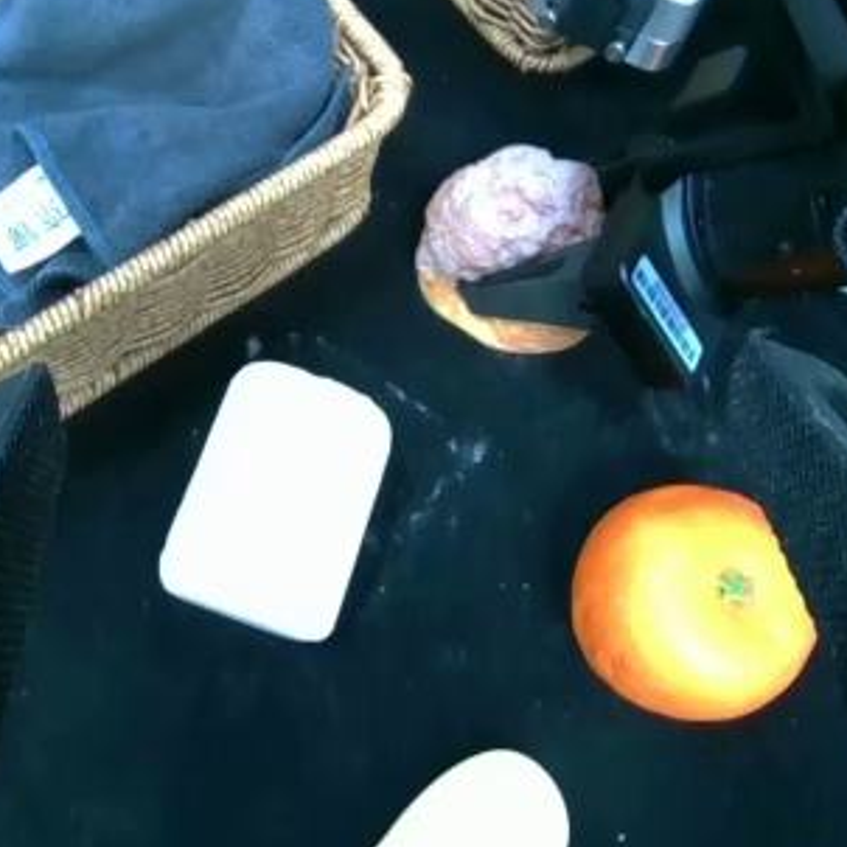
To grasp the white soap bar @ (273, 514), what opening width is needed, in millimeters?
59

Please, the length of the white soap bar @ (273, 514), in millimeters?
84

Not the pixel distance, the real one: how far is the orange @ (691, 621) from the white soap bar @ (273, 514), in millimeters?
131

